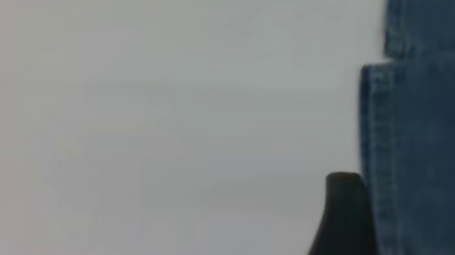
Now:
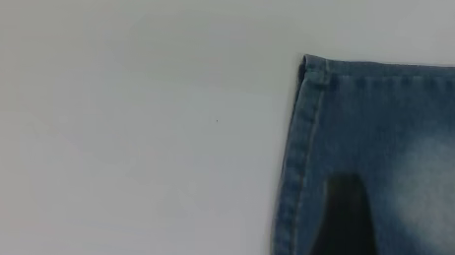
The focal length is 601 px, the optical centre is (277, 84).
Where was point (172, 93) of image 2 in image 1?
out of view
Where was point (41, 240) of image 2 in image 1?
[226, 22]
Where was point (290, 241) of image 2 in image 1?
[397, 21]
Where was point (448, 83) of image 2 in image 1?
out of view
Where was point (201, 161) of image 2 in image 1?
out of view
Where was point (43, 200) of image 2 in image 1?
[225, 1]
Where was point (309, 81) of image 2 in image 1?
out of view
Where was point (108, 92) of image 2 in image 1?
out of view
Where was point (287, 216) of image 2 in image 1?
[395, 7]
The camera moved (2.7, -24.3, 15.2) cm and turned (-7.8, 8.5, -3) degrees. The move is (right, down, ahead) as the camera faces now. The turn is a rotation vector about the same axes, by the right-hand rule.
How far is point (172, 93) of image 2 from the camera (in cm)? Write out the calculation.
Match in image 1: out of view, so can't triangulate
Depth by eye: about 45.8 cm
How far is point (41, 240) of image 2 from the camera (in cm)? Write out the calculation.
Match in image 1: (226, 22)
Lens distortion: small
With the camera's turn undone = (226, 22) rotated by (7.8, -8.5, 3) degrees = (138, -70)
Shift in y = -70 - 240 = -310 px
Pixels from centre = -70 - 84 = -154 px
Depth = (focal length * move down - pixels from centre * move ahead) / shift = (601 * (-24.3) - (-154) * 15.2) / (-310) = (-14604.3 - (-2340.8)) / (-310) = -12263.5 / (-310) = 39.6 cm
